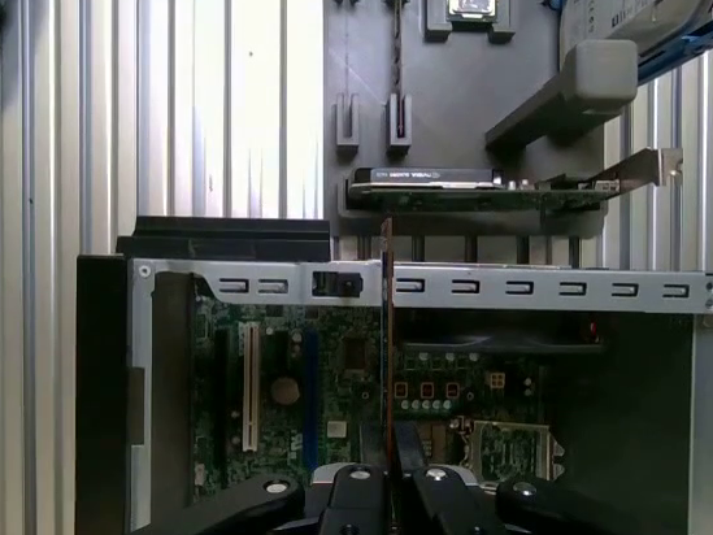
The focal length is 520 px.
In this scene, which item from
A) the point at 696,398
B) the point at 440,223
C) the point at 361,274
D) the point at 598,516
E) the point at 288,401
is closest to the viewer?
the point at 598,516

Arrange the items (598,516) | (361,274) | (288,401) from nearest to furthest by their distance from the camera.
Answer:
(598,516) < (361,274) < (288,401)

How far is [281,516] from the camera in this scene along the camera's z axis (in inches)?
3.90

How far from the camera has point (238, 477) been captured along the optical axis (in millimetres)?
351

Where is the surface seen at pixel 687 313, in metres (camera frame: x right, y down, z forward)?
(0.151, 0.021, 0.233)

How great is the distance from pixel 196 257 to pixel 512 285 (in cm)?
13.0

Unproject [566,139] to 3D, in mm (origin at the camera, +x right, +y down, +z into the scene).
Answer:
(154, -94, 378)

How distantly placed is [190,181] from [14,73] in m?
0.14

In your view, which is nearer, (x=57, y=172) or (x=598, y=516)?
(x=598, y=516)

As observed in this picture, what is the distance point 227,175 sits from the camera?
367 millimetres

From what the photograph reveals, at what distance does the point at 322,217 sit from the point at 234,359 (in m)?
0.12

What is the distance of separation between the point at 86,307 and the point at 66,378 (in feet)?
0.66

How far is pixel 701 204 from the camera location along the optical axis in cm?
39.3

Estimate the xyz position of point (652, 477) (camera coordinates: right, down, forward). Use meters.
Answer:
(0.147, 0.104, 0.252)

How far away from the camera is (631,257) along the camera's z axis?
0.39m

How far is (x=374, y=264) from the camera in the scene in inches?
7.94

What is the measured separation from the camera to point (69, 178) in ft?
1.18

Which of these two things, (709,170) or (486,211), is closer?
(486,211)

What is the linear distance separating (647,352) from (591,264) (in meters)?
0.14

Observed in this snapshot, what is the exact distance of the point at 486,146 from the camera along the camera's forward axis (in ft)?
1.22

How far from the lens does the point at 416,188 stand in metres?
0.30

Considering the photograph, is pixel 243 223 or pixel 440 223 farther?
pixel 440 223

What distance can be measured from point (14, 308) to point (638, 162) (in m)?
0.41
